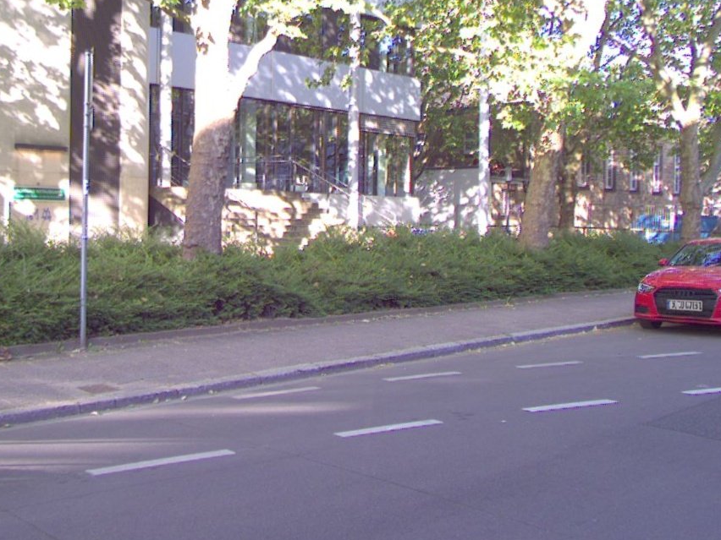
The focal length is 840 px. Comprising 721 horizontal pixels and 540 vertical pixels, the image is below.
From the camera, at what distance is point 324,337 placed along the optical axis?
10703 mm

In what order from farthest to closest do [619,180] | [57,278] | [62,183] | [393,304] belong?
[619,180]
[62,183]
[393,304]
[57,278]

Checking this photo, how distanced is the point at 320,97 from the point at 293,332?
2101 cm

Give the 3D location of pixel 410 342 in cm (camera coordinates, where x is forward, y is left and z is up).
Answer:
(1073, -58, -86)

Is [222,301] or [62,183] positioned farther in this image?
[62,183]

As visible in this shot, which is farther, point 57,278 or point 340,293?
point 340,293

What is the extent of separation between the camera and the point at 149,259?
1058cm

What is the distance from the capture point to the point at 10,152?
1646 centimetres

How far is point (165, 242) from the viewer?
1231cm

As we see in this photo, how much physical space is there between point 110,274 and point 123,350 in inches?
58.3

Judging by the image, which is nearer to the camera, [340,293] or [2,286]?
[2,286]

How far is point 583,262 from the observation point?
1818 centimetres

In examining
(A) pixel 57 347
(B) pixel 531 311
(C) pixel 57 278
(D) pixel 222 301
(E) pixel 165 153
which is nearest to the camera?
(A) pixel 57 347

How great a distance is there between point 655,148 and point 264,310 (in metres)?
42.4

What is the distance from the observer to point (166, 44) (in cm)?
2064

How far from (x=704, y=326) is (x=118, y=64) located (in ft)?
41.5

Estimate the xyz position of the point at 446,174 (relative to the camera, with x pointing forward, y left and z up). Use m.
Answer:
(45.69, -4.35, 4.88)

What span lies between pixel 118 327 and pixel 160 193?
11.2 meters

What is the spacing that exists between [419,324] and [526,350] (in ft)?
5.83

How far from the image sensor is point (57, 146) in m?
17.2

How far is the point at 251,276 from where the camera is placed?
36.6ft

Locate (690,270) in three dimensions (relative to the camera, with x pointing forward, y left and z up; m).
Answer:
(13.76, -4.82, 0.03)

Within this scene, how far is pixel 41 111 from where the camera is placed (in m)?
17.0
